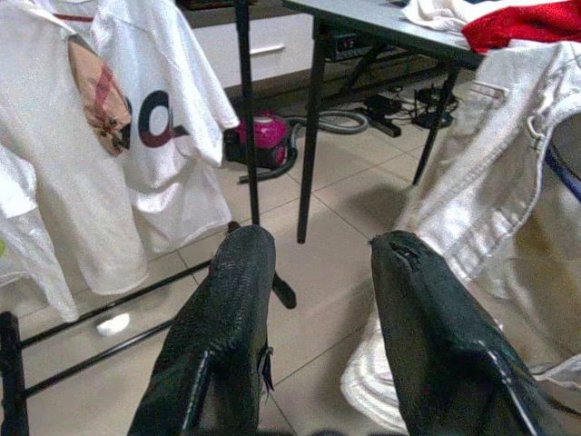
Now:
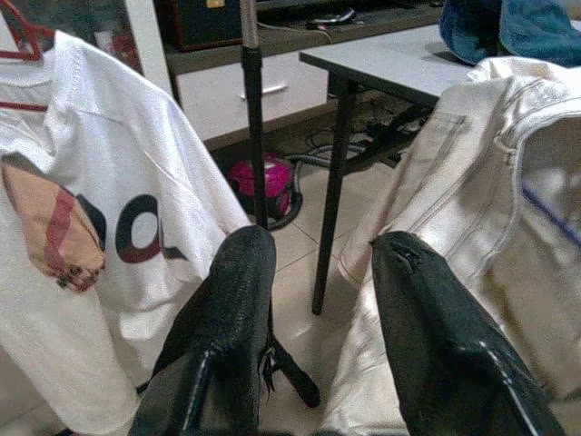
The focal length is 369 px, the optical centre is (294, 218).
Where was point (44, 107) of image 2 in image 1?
[91, 18]
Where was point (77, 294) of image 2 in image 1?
[110, 157]
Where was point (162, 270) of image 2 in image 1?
[172, 153]
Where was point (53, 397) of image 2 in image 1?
[87, 248]
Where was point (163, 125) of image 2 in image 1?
[174, 30]
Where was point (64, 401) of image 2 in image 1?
[95, 253]
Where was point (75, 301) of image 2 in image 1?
[109, 163]
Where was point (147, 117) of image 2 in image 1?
[163, 24]
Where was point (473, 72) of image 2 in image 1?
[406, 7]
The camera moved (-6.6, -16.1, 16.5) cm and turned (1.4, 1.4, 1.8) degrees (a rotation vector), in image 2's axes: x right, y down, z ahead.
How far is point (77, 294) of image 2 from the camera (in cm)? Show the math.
In image 1: (110, 157)
Lens distortion: small
With the camera's turn undone = (110, 157) rotated by (-1.4, -1.4, -1.8) degrees = (98, 172)
Parallax in y = 172 - 294 = -122 px
Pixels from centre = 172 - 218 = -46 px
Depth = (focal length × move down - pixels from centre × move ahead) / parallax = (369 × (-16.1) - (-46) × 16.5) / (-122) = (-5940.9 - (-759)) / (-122) = -5181.9 / (-122) = 42.5 cm
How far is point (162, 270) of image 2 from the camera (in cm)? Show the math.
In image 1: (172, 153)
Lens distortion: small
With the camera's turn undone = (172, 153) rotated by (-1.4, -1.4, -1.8) degrees = (161, 166)
Parallax in y = 166 - 270 = -104 px
Pixels from centre = 166 - 218 = -52 px
Depth = (focal length × move down - pixels from centre × move ahead) / parallax = (369 × (-16.1) - (-52) × 16.5) / (-104) = (-5940.9 - (-858)) / (-104) = -5082.9 / (-104) = 48.9 cm
